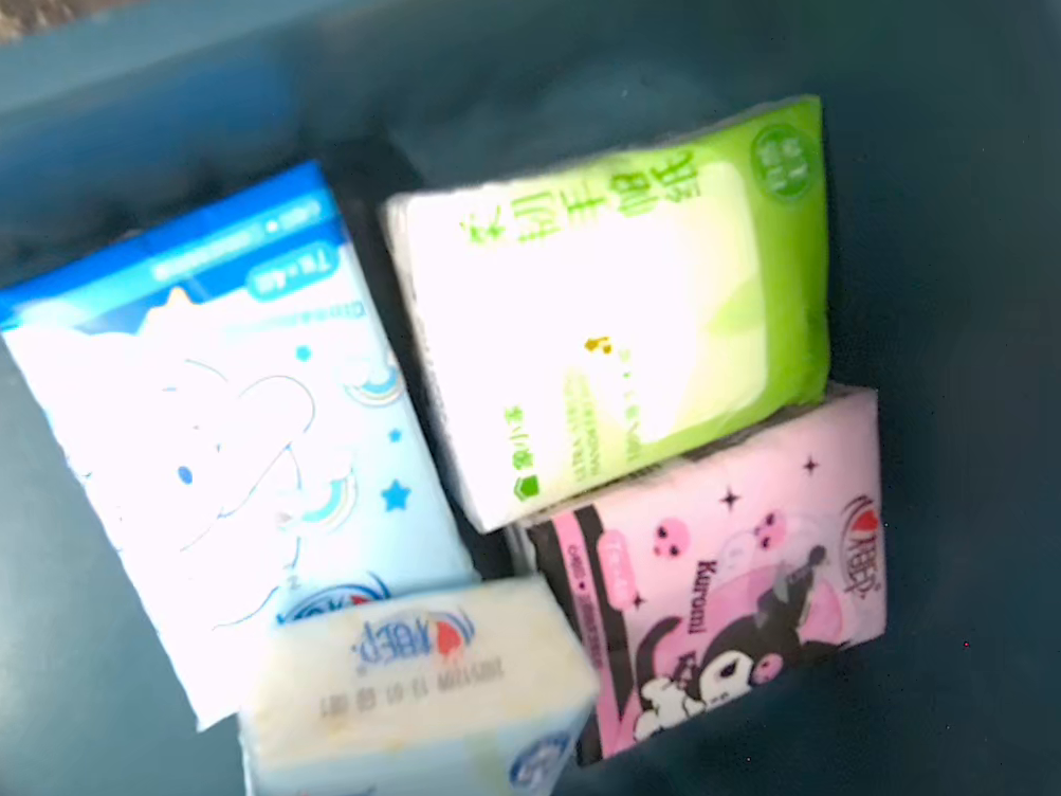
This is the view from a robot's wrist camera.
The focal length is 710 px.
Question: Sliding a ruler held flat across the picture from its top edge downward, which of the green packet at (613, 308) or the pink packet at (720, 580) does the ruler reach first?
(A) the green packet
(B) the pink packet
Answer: (A) the green packet

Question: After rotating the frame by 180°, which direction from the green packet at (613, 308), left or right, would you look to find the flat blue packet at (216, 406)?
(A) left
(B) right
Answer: (B) right

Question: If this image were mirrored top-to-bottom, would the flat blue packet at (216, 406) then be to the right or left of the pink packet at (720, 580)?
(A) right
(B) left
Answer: (B) left

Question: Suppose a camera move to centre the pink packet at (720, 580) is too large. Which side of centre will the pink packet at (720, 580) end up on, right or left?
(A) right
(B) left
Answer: (B) left

